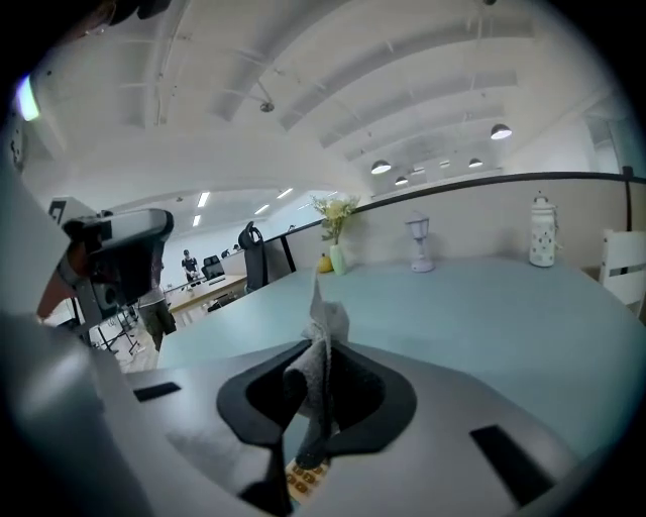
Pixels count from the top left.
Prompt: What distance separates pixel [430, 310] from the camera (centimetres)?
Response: 25.7 centimetres

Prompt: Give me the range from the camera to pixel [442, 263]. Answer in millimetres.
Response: 440 millimetres

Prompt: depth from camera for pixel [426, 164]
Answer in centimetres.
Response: 427.5 centimetres

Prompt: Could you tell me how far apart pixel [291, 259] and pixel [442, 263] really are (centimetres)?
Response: 84.3 centimetres

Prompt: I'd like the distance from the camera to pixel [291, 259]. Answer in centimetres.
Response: 101.0 centimetres

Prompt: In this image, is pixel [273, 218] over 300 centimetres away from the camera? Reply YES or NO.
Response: YES

